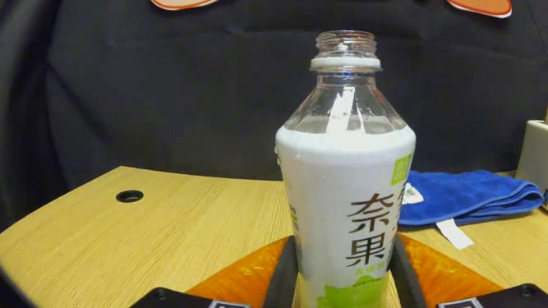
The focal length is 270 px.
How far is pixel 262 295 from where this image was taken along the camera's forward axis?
0.304 feet

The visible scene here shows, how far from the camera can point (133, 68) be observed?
1.522ft

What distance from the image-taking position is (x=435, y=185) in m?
0.366

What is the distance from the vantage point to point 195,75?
1.461ft

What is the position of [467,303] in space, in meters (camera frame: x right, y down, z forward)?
(0.058, 0.061, 0.057)

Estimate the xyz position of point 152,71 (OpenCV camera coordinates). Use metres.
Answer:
(-0.250, -0.169, 0.459)

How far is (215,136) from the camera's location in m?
0.494

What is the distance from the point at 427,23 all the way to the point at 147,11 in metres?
0.536

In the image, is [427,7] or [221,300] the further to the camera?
[427,7]

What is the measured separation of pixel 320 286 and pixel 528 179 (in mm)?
507

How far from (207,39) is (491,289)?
496 mm

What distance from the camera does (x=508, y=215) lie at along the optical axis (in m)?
0.285

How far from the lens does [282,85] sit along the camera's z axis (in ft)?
1.400

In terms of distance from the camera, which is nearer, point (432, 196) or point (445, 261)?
point (445, 261)

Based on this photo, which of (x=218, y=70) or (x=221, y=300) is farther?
(x=218, y=70)

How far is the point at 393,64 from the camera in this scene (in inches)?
14.76

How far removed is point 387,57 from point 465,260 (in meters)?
0.364

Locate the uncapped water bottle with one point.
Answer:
(343, 208)
